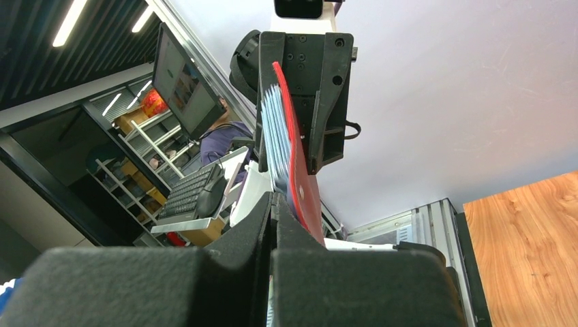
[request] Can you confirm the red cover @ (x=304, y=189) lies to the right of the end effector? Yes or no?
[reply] Yes.
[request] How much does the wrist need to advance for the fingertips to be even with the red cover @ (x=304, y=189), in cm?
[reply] 1.2 cm.
